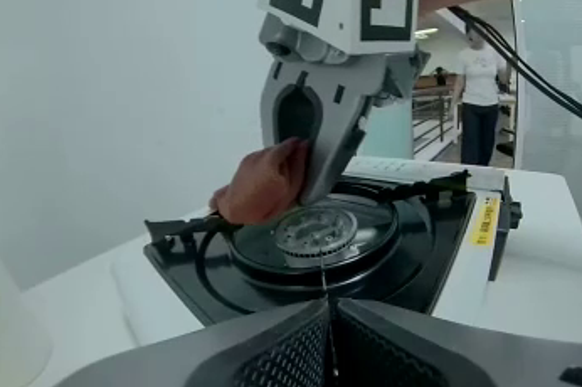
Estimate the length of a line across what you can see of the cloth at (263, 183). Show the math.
Physical span ≈ 4.5 cm
Edge pixels: (249, 155), (278, 214)
Span in the image = √((278 − 249)² + (214 − 155)²) = 66 px
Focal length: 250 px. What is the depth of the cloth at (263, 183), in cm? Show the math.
Distance from the camera = focal length × physical span / span in the image = 250 × 4.5 / 66 = 17.0 cm
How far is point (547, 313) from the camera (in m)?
0.154
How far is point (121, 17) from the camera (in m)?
0.556
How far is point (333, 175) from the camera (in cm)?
18.7
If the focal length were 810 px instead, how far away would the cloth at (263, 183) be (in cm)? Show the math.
Distance from the camera = focal length × physical span / span in the image = 810 × 4.5 / 66 = 55.2 cm
